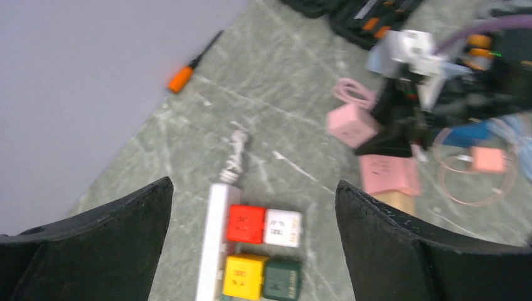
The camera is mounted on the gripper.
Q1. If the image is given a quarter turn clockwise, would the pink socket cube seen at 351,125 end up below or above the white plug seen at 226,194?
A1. below

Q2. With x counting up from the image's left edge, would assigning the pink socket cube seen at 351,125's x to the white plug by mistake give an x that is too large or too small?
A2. too large

